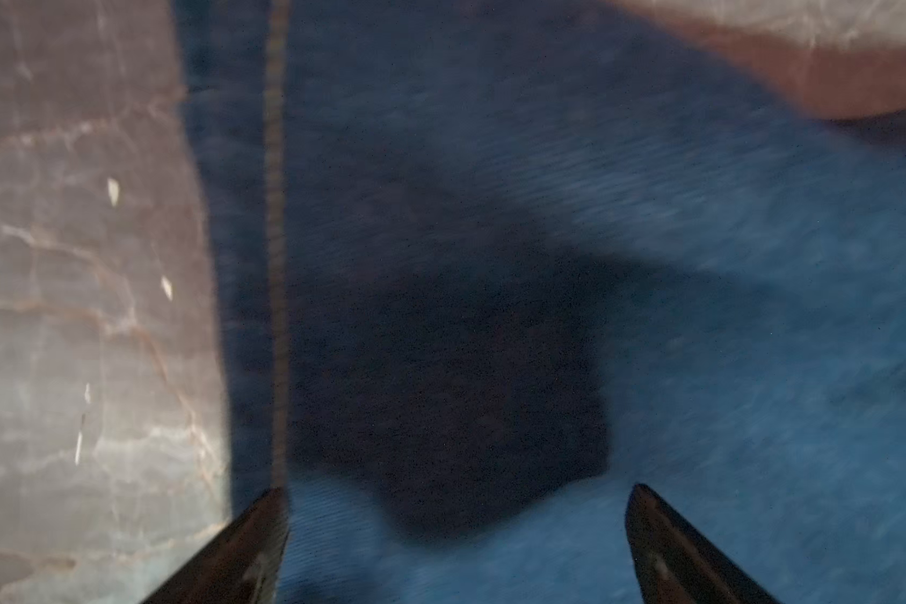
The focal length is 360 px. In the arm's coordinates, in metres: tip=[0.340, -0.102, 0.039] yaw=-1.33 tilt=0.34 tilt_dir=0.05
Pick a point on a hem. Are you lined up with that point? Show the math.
Hem: pixel (245, 261)
Going straight down, the gripper lands at: (446, 447)
Offset right in the image ≈ -0.062 m
Offset up in the image ≈ 0.059 m
Image right, in the arm's axes = (cos(yaw), sin(yaw)) = (cos(-1.33), sin(-1.33)) = (0.238, -0.971)
Image up, in the arm's axes = (-sin(yaw), cos(yaw)) = (0.971, 0.238)
Move = offset right × image right + offset up × image up = -0.062 × (0.238, -0.971) + 0.059 × (0.971, 0.238) = (0.043, 0.074) m
Target = tip + move = (0.340, -0.102) + (0.043, 0.074) = (0.383, -0.028) m
Distance to move = √(0.043² + 0.074²) = 0.086 m
Lined up (within 0.02 m)? 0.086 ≥ 0.02, so no
